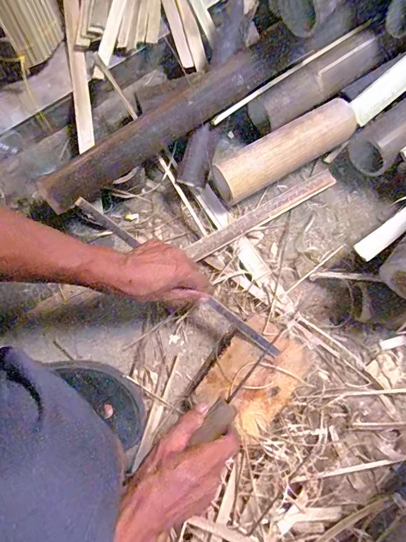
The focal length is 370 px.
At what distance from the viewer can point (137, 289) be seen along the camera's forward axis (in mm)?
456

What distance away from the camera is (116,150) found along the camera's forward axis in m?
0.54

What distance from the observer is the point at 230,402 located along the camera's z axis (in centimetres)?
42.6

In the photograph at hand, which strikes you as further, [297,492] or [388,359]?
[388,359]

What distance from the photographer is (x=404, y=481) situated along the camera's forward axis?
0.52 meters

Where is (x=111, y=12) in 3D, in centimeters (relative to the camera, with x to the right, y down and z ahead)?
(-14.4, -40.8, 58.3)

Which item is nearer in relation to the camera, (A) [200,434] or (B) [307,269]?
(A) [200,434]

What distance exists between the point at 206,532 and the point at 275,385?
0.686ft

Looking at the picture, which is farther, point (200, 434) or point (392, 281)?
point (392, 281)

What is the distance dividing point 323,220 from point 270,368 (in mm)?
263

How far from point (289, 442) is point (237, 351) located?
141 millimetres

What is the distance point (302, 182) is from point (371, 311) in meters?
0.24

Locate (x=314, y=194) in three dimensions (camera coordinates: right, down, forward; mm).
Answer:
(187, -128, 619)

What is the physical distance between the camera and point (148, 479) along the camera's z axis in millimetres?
376

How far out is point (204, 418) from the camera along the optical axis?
1.372ft

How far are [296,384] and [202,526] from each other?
0.22m

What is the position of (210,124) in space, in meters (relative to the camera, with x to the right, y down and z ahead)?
(0.011, -0.226, 0.571)

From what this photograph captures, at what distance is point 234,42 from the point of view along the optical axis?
1.904 ft

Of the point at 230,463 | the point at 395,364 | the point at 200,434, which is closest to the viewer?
the point at 200,434

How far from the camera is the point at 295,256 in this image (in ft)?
1.98

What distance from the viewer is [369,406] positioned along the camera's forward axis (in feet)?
1.81

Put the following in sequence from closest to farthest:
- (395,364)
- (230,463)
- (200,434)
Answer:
(200,434)
(230,463)
(395,364)

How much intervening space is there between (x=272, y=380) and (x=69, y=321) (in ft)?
1.05
